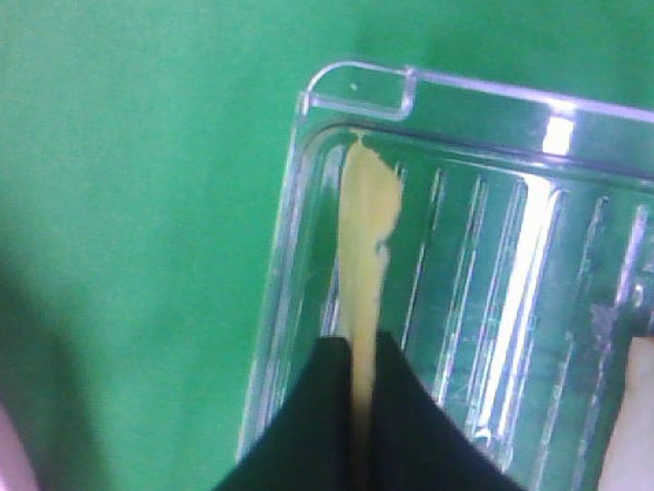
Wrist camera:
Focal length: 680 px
### The spot at pixel column 447, row 81 closer than 13 centimetres to the lens? Yes or no?
No

### Depth of the spot at pixel column 498, row 104 from the viewer? Use centimeters. No need to be exact.
Roughly 18 centimetres

### What is the depth value of the spot at pixel column 325, row 0? Use centimeters. No need to be exact.
Roughly 17 centimetres

### At what distance from the camera does the spot at pixel column 61, row 147 appear? Use centimeters. No need to be exact.
Roughly 18 centimetres

### is the spot at pixel column 117, row 161 further away than 25 centimetres from cam
Yes or no?
No

### Distance from camera to the spot at pixel column 590, row 274: does it exceed 10 centimetres? Yes or no?
Yes

### From the spot at pixel column 498, row 104, how far is the spot at pixel column 320, row 50? Use centimeters. No need to be exact.
Roughly 5 centimetres

